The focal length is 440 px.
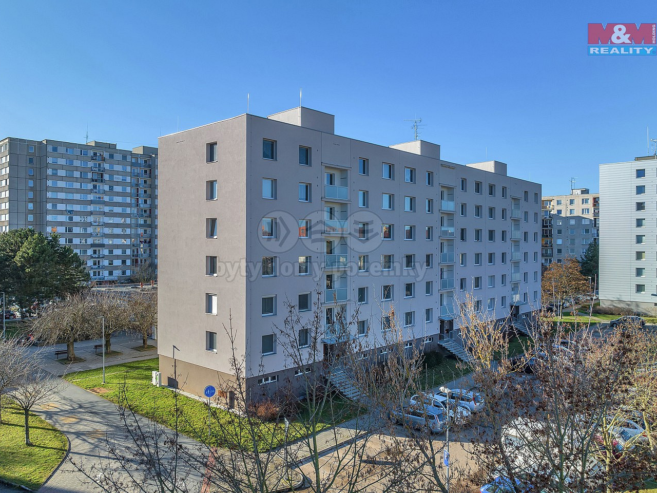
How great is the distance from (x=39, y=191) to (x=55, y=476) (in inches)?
2651

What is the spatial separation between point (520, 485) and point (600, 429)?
5.34 metres

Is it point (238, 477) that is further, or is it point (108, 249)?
point (108, 249)

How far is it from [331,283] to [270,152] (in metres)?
8.63

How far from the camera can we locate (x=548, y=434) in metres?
7.29

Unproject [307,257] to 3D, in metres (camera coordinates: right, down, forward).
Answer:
(-1.18, 0.60, 25.12)

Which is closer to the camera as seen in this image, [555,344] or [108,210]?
[555,344]

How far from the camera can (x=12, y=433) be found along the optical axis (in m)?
19.6

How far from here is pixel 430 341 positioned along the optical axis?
34.1 m

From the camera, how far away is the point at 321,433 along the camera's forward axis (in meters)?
20.7

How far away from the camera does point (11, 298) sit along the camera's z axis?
1626 inches

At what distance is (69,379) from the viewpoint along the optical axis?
27860mm

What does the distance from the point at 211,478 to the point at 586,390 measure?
6582mm

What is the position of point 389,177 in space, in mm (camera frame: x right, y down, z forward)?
(4252, -4758, 30792)

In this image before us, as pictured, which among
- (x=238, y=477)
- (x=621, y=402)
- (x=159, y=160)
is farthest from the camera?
(x=159, y=160)

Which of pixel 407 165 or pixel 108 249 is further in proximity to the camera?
pixel 108 249

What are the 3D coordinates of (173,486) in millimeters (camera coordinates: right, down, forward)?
(-2062, 3188, 5862)

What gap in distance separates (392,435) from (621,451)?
13.6ft

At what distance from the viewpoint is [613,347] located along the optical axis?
8599mm

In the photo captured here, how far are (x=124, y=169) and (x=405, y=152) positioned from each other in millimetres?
62696

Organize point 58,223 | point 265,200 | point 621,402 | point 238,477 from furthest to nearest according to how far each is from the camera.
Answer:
point 58,223, point 265,200, point 621,402, point 238,477

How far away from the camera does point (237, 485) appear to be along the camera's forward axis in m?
6.46

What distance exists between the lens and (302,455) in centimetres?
1749
